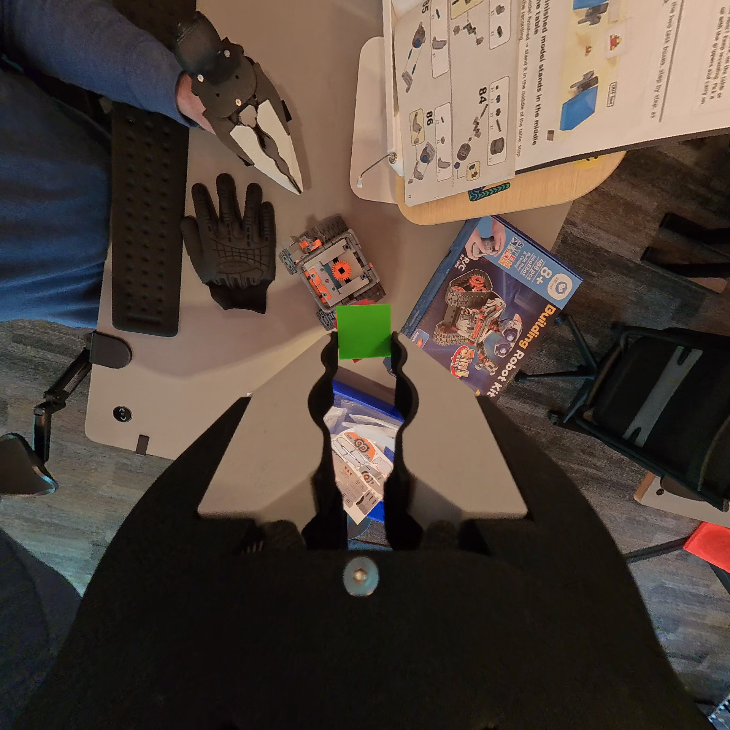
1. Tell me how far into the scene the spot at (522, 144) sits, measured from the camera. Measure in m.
About 0.294 m from the camera.
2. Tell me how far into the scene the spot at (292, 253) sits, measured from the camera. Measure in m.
About 0.503 m from the camera.
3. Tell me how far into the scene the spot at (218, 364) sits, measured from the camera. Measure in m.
About 0.595 m from the camera.
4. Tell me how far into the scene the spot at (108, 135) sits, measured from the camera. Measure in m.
About 0.504 m from the camera.
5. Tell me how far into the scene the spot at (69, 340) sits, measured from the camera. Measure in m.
About 1.560 m from the camera.
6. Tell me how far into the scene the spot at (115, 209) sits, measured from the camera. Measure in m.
About 0.486 m from the camera.
